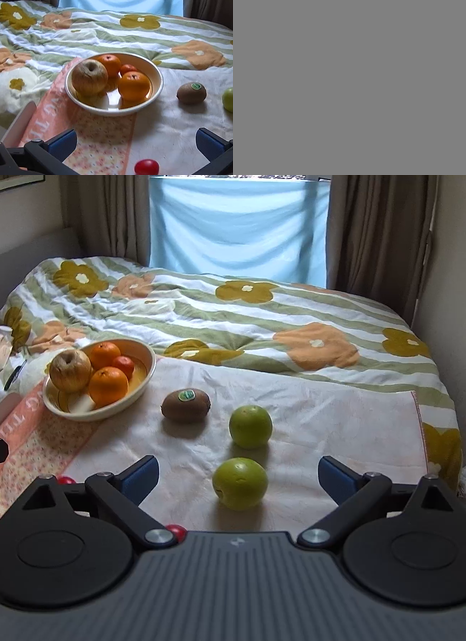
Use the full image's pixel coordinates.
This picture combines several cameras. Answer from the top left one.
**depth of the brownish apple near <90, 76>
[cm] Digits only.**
32.3

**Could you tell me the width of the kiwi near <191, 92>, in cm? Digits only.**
4.5

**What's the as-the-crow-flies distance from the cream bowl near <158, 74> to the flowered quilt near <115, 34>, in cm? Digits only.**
71.0

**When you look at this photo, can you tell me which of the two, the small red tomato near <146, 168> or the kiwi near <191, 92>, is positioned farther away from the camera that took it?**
kiwi

